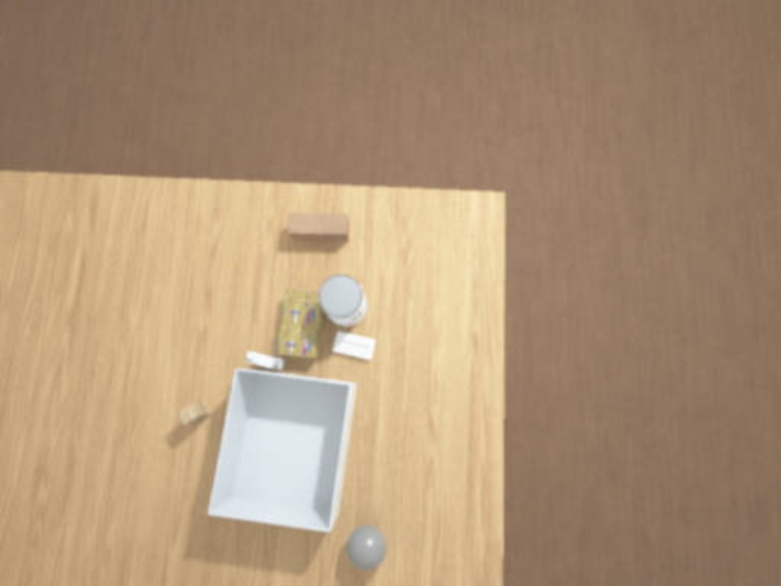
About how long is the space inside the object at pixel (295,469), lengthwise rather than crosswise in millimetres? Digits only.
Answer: 217
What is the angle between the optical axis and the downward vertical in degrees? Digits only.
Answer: 11
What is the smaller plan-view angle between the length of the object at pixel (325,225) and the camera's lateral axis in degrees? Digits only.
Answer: 1
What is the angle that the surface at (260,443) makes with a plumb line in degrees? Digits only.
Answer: 90
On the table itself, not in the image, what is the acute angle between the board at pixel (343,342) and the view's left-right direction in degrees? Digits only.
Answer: 13
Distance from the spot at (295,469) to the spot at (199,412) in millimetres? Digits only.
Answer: 192
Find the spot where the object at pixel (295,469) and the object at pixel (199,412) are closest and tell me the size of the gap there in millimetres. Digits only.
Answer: 61
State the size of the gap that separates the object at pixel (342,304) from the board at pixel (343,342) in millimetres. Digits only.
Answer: 13
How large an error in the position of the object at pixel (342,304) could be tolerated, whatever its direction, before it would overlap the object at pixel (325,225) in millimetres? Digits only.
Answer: 88
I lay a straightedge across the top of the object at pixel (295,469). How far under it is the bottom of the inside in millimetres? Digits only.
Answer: 102
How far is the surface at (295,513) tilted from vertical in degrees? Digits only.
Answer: 1
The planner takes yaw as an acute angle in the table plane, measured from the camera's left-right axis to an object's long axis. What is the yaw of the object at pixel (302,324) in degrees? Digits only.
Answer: 85
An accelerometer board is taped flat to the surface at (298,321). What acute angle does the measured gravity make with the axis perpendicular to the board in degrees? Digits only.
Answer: 0
